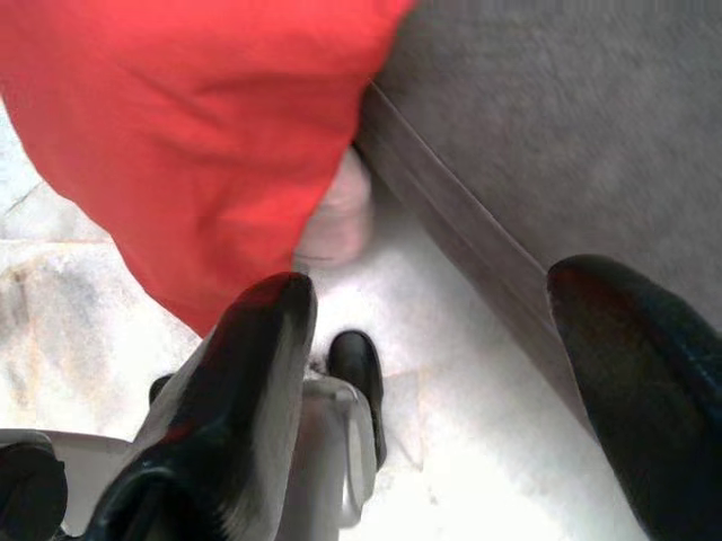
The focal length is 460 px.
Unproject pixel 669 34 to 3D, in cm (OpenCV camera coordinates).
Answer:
(14.7, -10.8, 21.1)

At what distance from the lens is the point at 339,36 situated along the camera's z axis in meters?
0.183

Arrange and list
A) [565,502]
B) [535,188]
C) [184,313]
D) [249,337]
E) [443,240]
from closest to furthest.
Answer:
[249,337], [535,188], [443,240], [184,313], [565,502]

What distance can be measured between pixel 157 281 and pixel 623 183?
335 millimetres

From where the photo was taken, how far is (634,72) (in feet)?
0.701

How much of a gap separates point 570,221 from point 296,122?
0.149m

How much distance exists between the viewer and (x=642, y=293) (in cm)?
7.4

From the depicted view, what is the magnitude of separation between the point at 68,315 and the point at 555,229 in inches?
28.17

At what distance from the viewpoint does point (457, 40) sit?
227 millimetres

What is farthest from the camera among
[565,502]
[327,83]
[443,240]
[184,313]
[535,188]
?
[565,502]

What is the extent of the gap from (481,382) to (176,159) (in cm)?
53.9

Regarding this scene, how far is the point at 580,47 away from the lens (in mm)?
217

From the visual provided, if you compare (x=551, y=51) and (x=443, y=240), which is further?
(x=443, y=240)

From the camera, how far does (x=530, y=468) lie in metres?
0.631

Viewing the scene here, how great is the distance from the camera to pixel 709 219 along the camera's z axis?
0.213 m

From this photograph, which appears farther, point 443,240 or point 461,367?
point 461,367

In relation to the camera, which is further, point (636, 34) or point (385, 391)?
point (385, 391)

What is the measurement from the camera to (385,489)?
2.123 feet

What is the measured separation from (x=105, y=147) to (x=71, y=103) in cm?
2.7

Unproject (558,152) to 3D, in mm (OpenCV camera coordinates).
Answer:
(102, -56, 226)

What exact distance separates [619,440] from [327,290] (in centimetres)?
58.7

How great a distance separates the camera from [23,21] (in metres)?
0.228

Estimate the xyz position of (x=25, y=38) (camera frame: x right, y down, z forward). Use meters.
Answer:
(-0.171, -0.117, 0.236)
